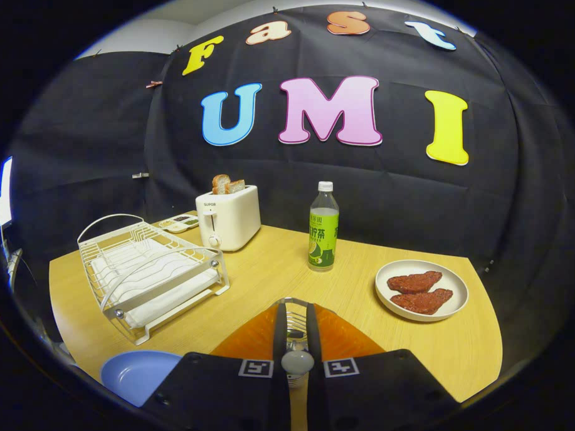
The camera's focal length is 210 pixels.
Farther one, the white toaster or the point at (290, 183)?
point at (290, 183)
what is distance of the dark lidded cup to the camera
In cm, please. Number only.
Not in frame
